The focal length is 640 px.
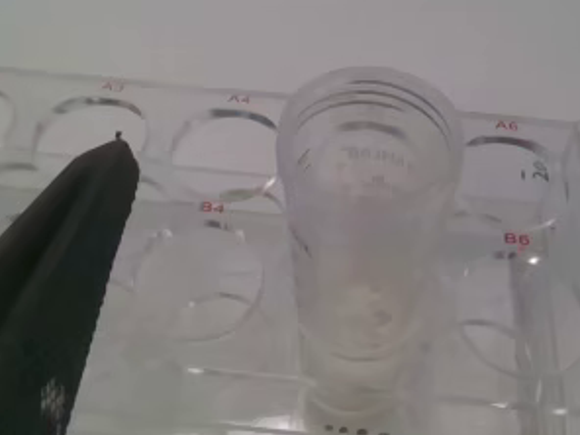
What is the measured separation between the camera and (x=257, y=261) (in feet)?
0.600

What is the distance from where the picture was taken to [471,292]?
204 mm

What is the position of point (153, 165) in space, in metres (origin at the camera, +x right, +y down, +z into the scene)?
(-0.035, -0.014, 0.167)

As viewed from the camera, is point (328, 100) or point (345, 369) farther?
point (345, 369)

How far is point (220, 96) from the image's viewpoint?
0.579 feet

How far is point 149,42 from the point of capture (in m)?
0.283

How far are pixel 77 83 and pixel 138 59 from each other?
0.105m

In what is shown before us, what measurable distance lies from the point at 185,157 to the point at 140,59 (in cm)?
12.8

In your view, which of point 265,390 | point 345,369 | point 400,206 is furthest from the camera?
point 265,390

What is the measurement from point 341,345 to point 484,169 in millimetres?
64

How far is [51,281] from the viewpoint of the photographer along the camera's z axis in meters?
0.088

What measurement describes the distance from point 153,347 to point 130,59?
0.442ft

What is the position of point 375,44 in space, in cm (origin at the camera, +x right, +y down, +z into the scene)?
(3.9, -7.8, 28.3)

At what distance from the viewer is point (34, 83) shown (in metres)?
0.178

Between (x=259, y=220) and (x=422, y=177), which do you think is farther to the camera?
(x=259, y=220)

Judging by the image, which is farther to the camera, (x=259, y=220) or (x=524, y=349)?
(x=524, y=349)

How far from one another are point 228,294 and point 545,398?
103mm

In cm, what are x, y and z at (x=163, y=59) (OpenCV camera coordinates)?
(-5.5, -6.9, 27.7)

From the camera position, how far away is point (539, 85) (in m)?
0.270

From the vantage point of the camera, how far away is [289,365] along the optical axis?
199mm

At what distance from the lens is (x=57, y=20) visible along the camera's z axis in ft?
0.948

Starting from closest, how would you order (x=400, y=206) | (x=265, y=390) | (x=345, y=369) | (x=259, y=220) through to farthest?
(x=400, y=206), (x=345, y=369), (x=259, y=220), (x=265, y=390)

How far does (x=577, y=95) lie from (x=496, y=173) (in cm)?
12.7
